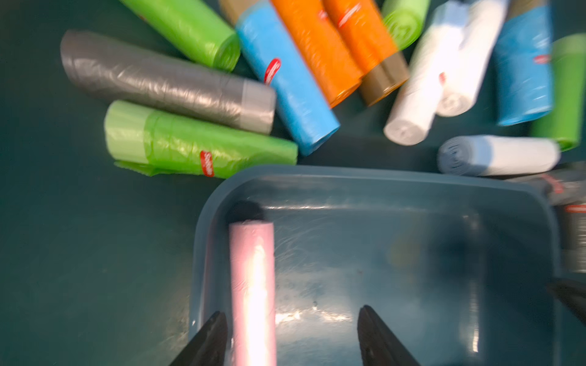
> Compared with the surface at <497, 295>, is the storage box located at <349, 172> farther from the camera?
no
> Compared with the surface at <524, 341>, is the surface at <176, 169> closer to the camera?
yes
> Less than 8 cm from the camera: is that where the surface at <96, 160> is?
no
> the depth at the surface at <323, 116>? Answer in a sentence.
The camera is 18.5 cm from the surface at <323, 116>.
> depth from camera for the surface at <447, 220>
Tell me briefly.
26.2 cm from the camera.
> What is the depth value of the surface at <70, 56>? Answer in a sentence.
The surface at <70, 56> sits about 14.2 cm away.
> Distance between the surface at <96, 160> and the storage box located at <349, 172> please
Answer in a sentence.
I get 21.7 cm.
